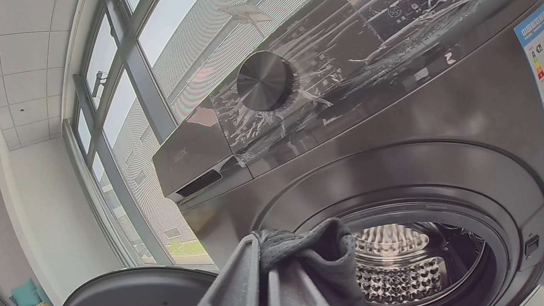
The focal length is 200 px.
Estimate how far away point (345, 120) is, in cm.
17.0
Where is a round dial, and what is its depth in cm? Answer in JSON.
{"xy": [266, 77], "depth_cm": 18.6}
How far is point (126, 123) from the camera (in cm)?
176.3
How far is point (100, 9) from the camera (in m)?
1.555
